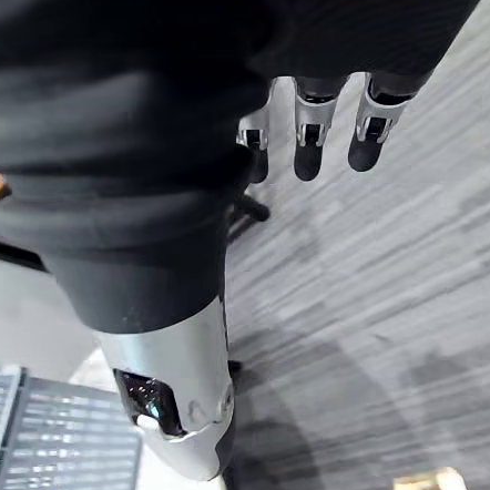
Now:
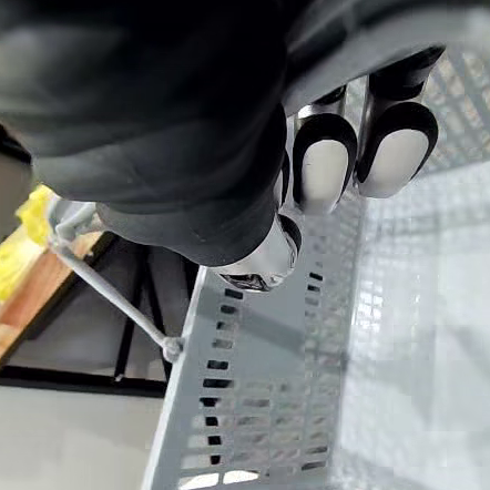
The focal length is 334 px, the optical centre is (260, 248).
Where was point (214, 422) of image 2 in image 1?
hidden
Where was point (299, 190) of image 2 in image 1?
on the gripper
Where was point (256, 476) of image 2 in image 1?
hidden
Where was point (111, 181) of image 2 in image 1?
on the gripper
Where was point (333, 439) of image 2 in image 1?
hidden
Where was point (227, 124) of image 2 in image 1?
on the gripper
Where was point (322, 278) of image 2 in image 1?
hidden
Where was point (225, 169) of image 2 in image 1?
on the gripper
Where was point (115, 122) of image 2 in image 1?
on the gripper
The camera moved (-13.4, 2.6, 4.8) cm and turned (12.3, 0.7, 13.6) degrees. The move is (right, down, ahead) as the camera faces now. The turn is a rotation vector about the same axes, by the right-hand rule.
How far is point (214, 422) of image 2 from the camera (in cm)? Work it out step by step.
Match in image 1: hidden, so can't triangulate
Depth by eye ≈ 26.5 cm
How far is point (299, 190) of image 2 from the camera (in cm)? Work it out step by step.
Match in image 1: it moves with the camera, so can't triangulate
Depth by eye ≈ 10.6 cm
